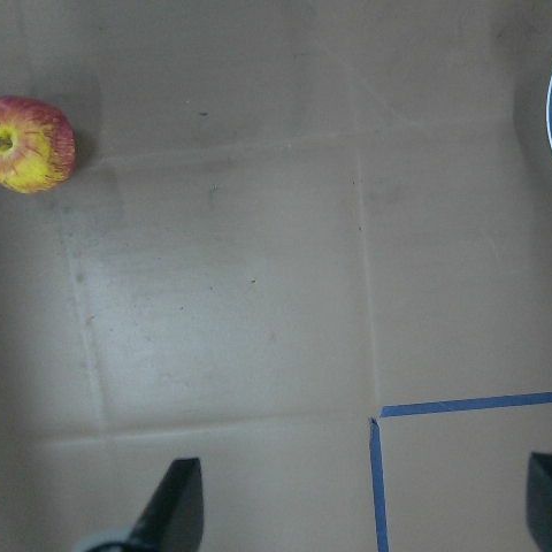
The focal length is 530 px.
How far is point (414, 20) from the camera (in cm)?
41.1
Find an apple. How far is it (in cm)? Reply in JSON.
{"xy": [18, 138], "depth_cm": 37.4}
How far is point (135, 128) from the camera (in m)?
0.431
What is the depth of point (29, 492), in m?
0.496
